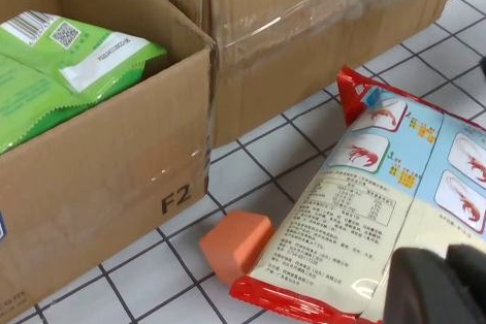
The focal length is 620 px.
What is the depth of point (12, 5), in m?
0.492
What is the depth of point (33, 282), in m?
0.394
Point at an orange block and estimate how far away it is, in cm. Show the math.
Location: (232, 246)
Endpoints: (212, 267), (266, 216)
Size in pixels = √((266 − 212)² + (267 − 216)²) = 74 px
Physical size ≈ 5.0 cm
Depth = focal length × physical size / size in pixels = 620 × 5.0 / 74 = 41.9 cm
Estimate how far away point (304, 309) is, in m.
0.363
